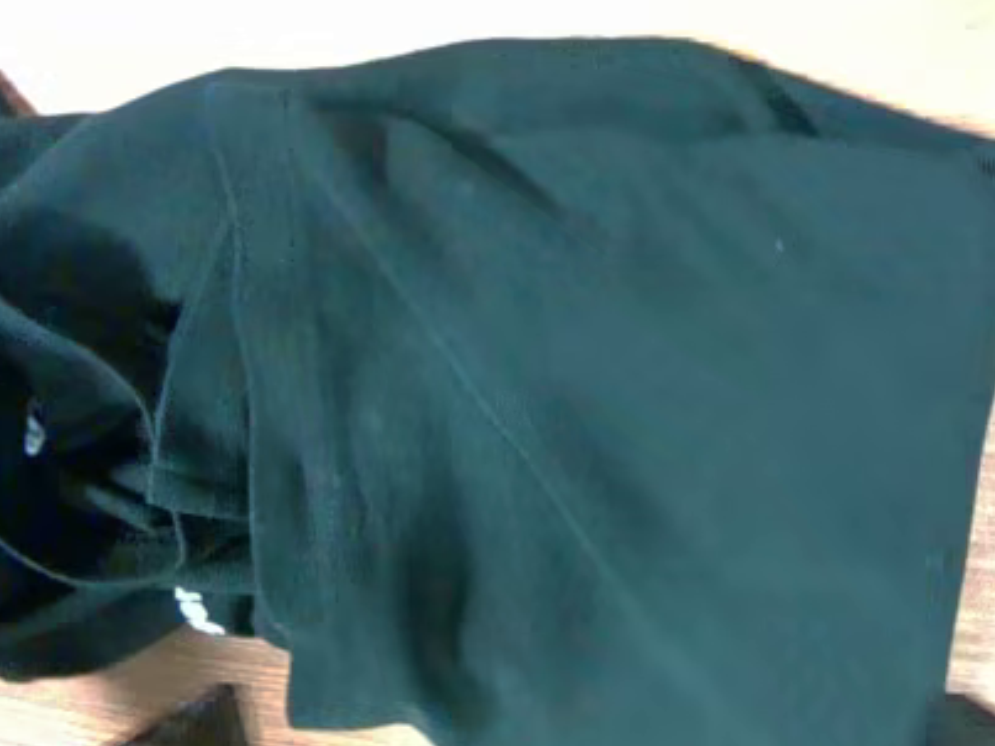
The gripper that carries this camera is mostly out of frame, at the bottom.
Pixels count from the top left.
### Relative to the claw's center line in the wrist camera, how far up or down is the garment near column 457, row 349 in cm? Return JSON. Positive means up.
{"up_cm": 0.5}

### How far ahead of the fingertips is the garment near column 457, row 349, measured along the gripper's pointing direction in cm? Return JSON.
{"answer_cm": 12.4}

### I need to line up with the garment near column 457, row 349. How far sideways in cm? Return JSON. Use signs: + is right.
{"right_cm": -3.8}

